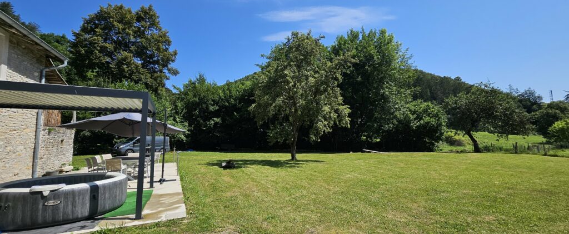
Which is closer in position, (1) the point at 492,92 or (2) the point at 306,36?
(2) the point at 306,36

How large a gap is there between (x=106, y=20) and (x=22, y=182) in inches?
1198

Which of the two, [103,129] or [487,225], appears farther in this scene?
[103,129]

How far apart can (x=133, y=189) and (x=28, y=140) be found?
4.59m

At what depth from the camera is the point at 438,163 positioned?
14523mm

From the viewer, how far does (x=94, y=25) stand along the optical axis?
29.2 metres

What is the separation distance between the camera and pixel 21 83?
401 centimetres

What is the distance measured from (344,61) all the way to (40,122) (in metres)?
13.8

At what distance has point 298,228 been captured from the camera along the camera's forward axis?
14.6ft

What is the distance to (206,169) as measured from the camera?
11.3m

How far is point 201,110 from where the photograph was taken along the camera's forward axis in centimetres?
2784

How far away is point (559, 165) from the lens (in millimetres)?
14047

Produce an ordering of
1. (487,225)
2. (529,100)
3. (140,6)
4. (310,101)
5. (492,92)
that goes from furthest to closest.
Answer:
(529,100) → (140,6) → (492,92) → (310,101) → (487,225)

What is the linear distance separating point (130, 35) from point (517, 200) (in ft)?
114

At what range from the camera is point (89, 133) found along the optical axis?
21.0m

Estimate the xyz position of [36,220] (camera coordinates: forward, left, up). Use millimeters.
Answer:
(4172, 3772, -1583)

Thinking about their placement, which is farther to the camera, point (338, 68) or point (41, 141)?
point (338, 68)

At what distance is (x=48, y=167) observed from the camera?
428 inches

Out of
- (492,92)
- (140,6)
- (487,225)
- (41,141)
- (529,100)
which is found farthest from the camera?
(529,100)

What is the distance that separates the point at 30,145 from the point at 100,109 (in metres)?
4.43

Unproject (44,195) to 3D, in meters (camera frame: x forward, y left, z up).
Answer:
(4.17, 3.65, -1.19)

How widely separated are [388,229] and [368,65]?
24.6 meters

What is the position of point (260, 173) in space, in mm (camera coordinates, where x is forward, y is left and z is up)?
(10352, 893, -2143)
